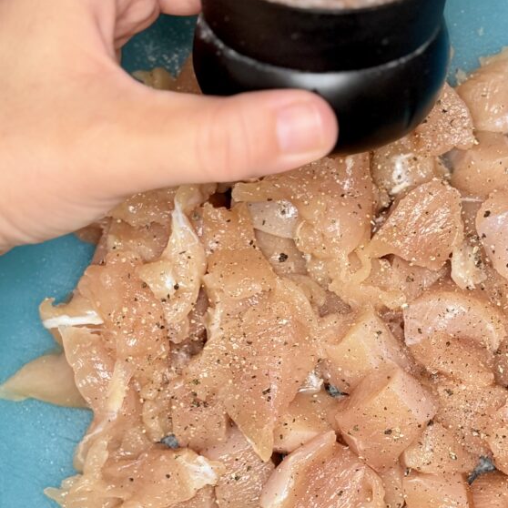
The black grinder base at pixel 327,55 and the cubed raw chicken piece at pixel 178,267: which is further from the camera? The cubed raw chicken piece.
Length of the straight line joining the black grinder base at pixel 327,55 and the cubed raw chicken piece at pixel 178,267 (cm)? About 13.3cm.
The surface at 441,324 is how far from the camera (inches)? About 19.0in.
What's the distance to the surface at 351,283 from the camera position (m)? About 0.481m.
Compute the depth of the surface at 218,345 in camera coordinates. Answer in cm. About 47.8cm.
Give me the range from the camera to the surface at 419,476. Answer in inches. About 19.3in.
